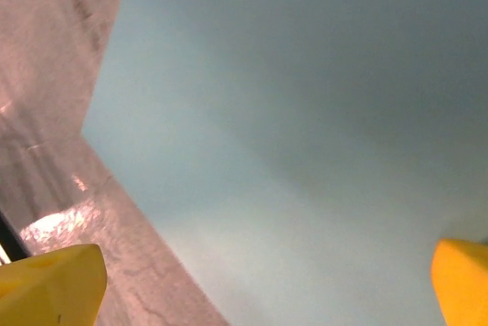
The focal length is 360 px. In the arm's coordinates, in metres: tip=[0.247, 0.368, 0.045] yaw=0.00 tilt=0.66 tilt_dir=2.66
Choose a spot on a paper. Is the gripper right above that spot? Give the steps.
Paper: at (337, 87)
Where the gripper would land: (316, 222)
Gap right in the image ≈ 0.007 m
Gap up in the image ≈ 0.044 m
Image right, in the arm's axes = (cos(yaw), sin(yaw)) = (cos(0.00), sin(0.00)) = (1.000, 0.000)
Image up, in the arm's axes = (-sin(yaw), cos(yaw)) = (0.000, 1.000)
Move = gap right × image right + gap up × image up = 0.007 × (1.000, 0.000) + 0.044 × (0.000, 1.000) = (0.007, 0.044) m
Target = tip + move = (0.247, 0.368) + (0.007, 0.044) = (0.254, 0.412) m
Length of the move = √(0.007² + 0.044²) = 0.045 m
Lined up (within 0.02 m)? 0.045 ≥ 0.02, so no
